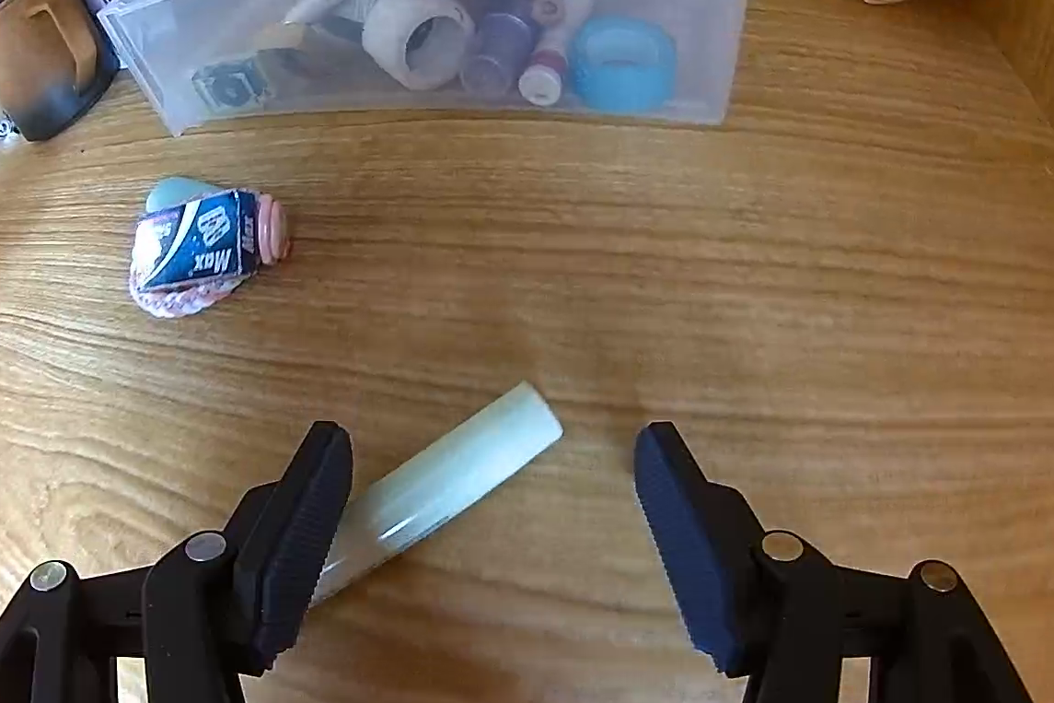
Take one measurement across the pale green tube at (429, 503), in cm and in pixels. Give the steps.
True size ≈ 1.7 cm
Edges: (403, 463), (444, 526)
Size in pixels = sqrt((444 - 403)^2 + (526 - 463)^2) = 75 px
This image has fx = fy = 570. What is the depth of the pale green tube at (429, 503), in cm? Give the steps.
Distance = focal length * true size / size in pixels = 570 * 1.7 / 75 = 12.9 cm
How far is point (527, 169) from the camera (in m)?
0.186
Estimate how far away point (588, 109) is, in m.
0.193
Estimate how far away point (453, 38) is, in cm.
17.9
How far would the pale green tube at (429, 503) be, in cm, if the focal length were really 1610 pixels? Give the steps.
Distance = focal length * true size / size in pixels = 1610 * 1.7 / 75 = 36.5 cm
